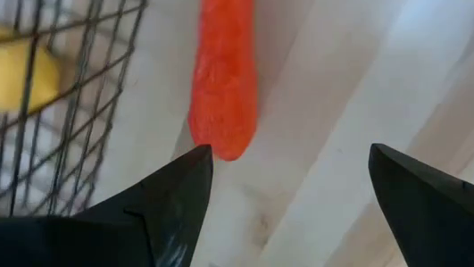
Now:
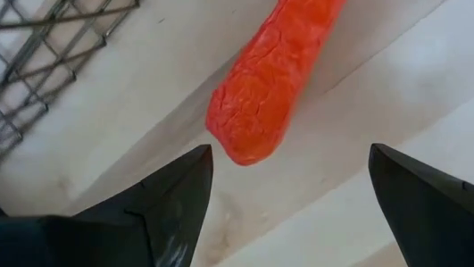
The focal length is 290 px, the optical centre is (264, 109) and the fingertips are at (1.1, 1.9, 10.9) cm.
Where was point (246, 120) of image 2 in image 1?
[218, 128]
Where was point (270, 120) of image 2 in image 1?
[234, 121]
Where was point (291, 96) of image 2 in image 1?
[240, 95]
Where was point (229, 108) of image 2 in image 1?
[203, 124]
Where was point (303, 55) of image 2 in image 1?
[235, 63]
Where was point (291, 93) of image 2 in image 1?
[239, 93]
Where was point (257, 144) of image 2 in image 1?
[233, 142]
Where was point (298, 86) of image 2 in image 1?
[241, 86]
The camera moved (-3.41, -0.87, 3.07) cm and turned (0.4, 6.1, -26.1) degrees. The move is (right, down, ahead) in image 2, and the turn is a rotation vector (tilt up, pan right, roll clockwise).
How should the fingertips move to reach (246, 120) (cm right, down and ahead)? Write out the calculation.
Match in image 1: (218, 128)
Lens distortion: small
Corrected for the turn = (218, 128) rotated by (-0.4, -6.1, 26.1) degrees = (182, 101)
Shift in x = 182 - 246 = -64 px
Pixels from centre = 182 - 264 = -82 px
Depth = (focal length * move right - pixels from centre * move ahead) / shift = (290 * (-3.41) - (-82) * 3.07) / (-64) = (-988.9 - (-251.74)) / (-64) = -737.16 / (-64) = 11.5 cm
Right of the camera = (x - centre x) * depth / focal length = (246 - 264) * 11.5 / 290 = -0.7 cm
Down from the camera = (y - centre y) * depth / focal length = (120 - 109) * 11.5 / 290 = 0.4 cm
Offset = (right, down, depth) - fingertips = (-0.7, 0.4, 11.5) - (1.1, 1.9, 10.9) = (-1.8, -1.5, 0.6) cm
Is that point where the fingertips would close? maybe
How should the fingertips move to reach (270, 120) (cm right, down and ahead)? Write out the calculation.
Match in image 1: (234, 121)
Lens distortion: small
Corrected for the turn = (234, 121) rotated by (-0.4, -6.1, 26.1) degrees = (201, 102)
Shift in x = 201 - 270 = -69 px
Pixels from centre = 201 - 264 = -63 px
Depth = (focal length * move right - pixels from centre * move ahead) / shift = (290 * (-3.41) - (-63) * 3.07) / (-69) = (-988.9 - (-193.41)) / (-69) = -795.49 / (-69) = 11.5 cm
Right of the camera = (x - centre x) * depth / focal length = (270 - 264) * 11.5 / 290 = 0.2 cm
Down from the camera = (y - centre y) * depth / focal length = (120 - 109) * 11.5 / 290 = 0.4 cm
Offset = (right, down, depth) - fingertips = (0.2, 0.4, 11.5) - (1.1, 1.9, 10.9) = (-0.9, -1.5, 0.6) cm
Is that point where the fingertips would close? maybe
